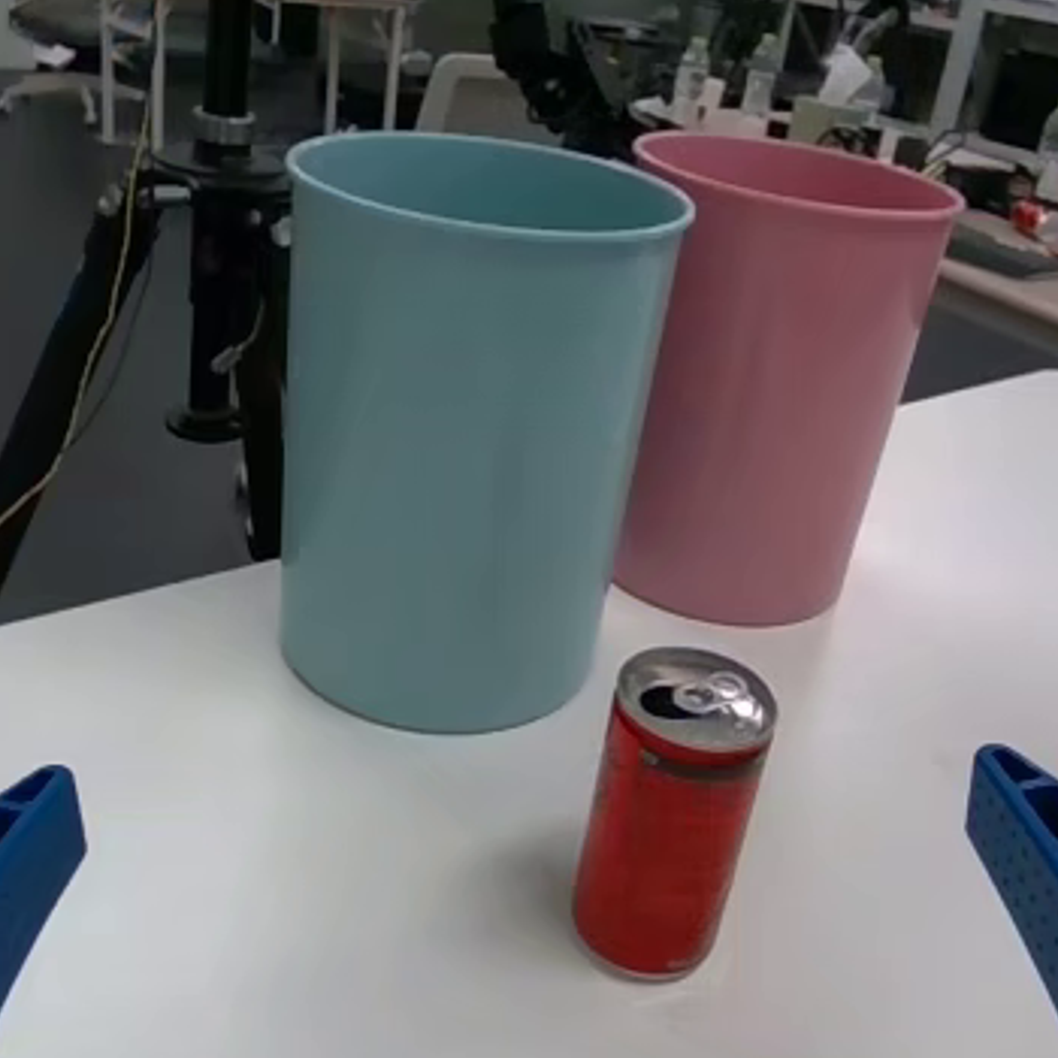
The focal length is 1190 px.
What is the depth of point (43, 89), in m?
5.543
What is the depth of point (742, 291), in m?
0.540
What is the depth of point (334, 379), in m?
0.448
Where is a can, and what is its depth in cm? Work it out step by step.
Location: (678, 817)
Edges: (636, 981), (707, 650)
Size in the image = √((707 − 636)² + (981 − 650)²) = 339 px
Real size ≈ 11.3 cm
Distance from the camera = focal length × real size ÷ size in the image = 1190 × 11.3 ÷ 339 = 39.7 cm
